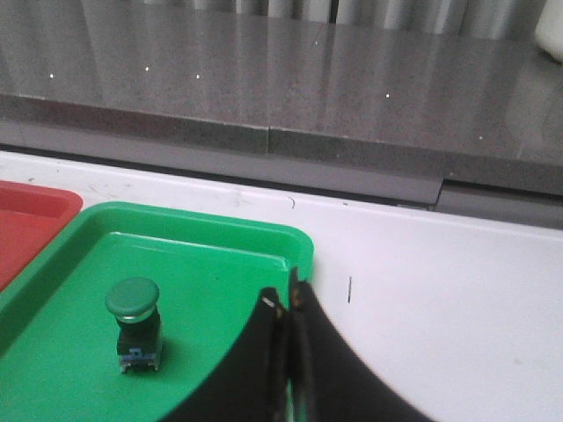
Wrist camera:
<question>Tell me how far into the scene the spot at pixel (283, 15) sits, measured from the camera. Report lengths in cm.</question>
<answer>It's 110.0 cm away.</answer>
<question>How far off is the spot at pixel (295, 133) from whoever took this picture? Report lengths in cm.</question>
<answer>Its depth is about 53.8 cm.</answer>
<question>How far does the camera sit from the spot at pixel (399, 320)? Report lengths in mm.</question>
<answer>417 mm from the camera.</answer>
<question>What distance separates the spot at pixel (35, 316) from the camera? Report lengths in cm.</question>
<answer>38.5 cm or so.</answer>
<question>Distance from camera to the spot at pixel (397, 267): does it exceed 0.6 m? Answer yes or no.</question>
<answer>no</answer>
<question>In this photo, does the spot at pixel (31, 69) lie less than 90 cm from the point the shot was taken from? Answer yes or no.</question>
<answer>yes</answer>
